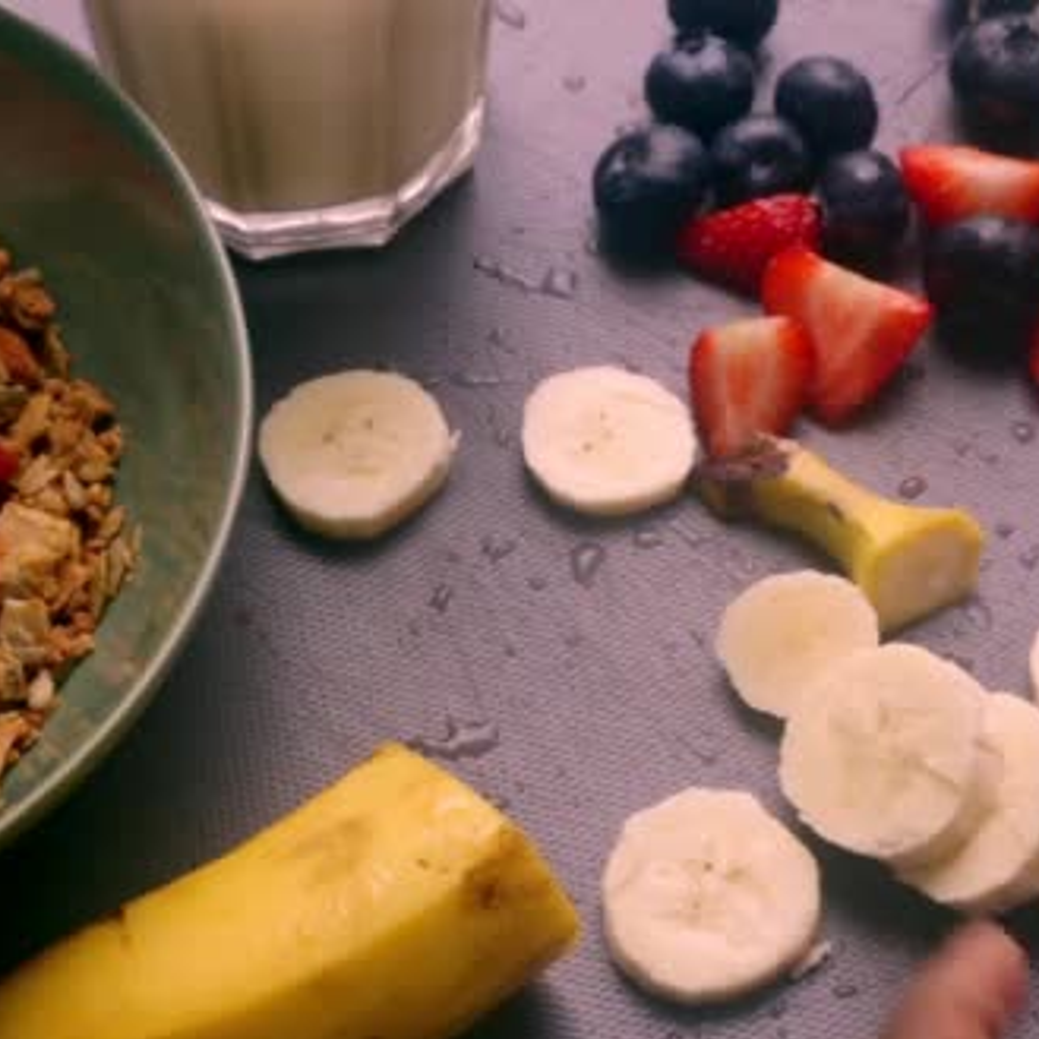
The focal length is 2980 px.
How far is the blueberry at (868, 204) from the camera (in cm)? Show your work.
Endpoints: (868, 148), (869, 274)
True size ≈ 2.2 cm
Apparent size = √((869 − 868)² + (274 − 148)²) = 126 px
Depth = focal length × true size ÷ apparent size = 2980 × 2.2 ÷ 126 = 52.0 cm
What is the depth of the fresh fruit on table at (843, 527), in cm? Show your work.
Endpoints: (750, 444), (962, 599)
True size ≈ 4.4 cm
Apparent size = √((962 − 750)² + (599 − 444)²) = 263 px
Depth = focal length × true size ÷ apparent size = 2980 × 4.4 ÷ 263 = 49.9 cm
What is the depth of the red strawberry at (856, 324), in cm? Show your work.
Endpoints: (762, 272), (901, 368)
True size ≈ 2.9 cm
Apparent size = √((901 − 762)² + (368 − 272)²) = 169 px
Depth = focal length × true size ÷ apparent size = 2980 × 2.9 ÷ 169 = 51.1 cm
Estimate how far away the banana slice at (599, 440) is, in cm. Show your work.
Endpoints: (520, 440), (698, 440)
True size ≈ 3.1 cm
Apparent size = 698 − 520 = 178 px
Depth = focal length × true size ÷ apparent size = 2980 × 3.1 ÷ 178 = 51.9 cm
